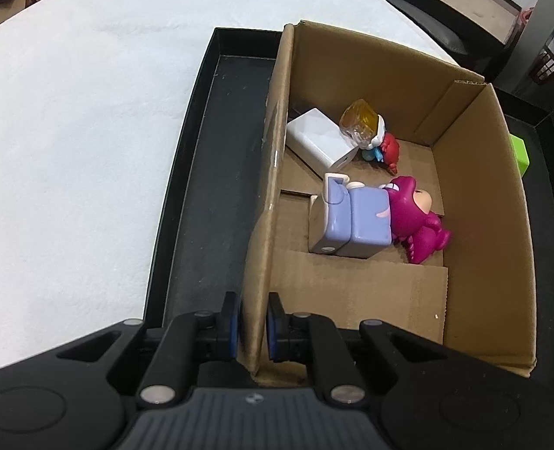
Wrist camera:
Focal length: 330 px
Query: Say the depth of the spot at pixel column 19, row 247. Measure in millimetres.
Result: 194 mm
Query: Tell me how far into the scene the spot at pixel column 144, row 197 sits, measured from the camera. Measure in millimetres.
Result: 220 mm
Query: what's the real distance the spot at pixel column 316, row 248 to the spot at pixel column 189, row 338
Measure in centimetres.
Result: 12.3 cm
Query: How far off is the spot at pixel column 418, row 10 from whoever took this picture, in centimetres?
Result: 38.6 cm
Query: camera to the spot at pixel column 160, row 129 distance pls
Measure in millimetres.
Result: 242 mm
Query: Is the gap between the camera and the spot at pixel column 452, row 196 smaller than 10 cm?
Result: No
